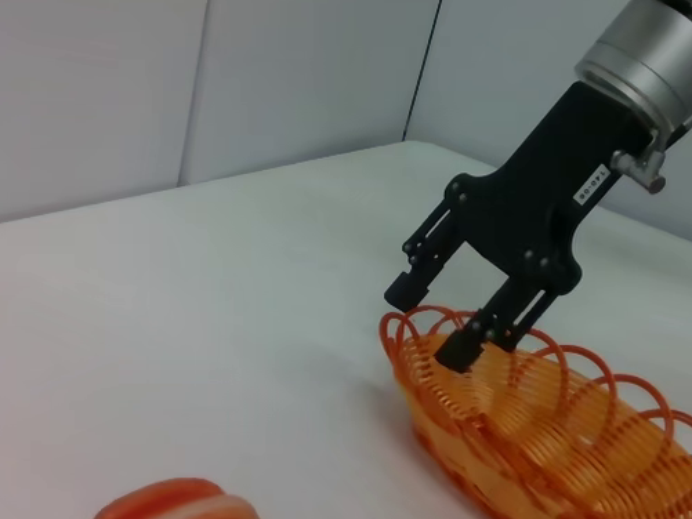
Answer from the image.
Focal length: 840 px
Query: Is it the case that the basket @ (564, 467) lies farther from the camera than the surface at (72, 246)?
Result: No
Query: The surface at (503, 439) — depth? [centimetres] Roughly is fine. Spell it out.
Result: Thirty-nine centimetres
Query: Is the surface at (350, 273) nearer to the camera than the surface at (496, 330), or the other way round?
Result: The surface at (496, 330)
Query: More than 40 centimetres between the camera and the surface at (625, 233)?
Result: Yes
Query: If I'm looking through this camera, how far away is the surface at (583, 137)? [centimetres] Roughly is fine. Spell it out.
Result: Thirty-five centimetres
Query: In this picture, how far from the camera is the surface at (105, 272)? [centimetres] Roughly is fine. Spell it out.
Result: Forty-eight centimetres
